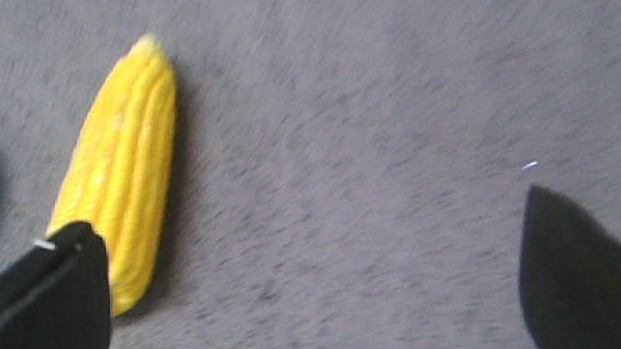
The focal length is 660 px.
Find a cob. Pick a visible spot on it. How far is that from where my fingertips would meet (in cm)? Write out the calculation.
Where the fingertips would meet: at (322, 263), depth: about 11.7 cm
Cob: at (117, 179), depth: about 31.2 cm
Ahead = object depth - fingertip depth = 31.2 - 11.7 = 19.5 cm
Right of the fingertips: about -9.2 cm
Down from the fingertips: about 1.4 cm
Total distance = sqrt(ahead^2 + right^2 + down^2) = sqrt(19.5^2 + (-9.2)^2 + 1.4^2) = 21.6 cm
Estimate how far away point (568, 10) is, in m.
0.440
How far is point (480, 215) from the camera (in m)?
0.331
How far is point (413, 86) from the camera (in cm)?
40.4
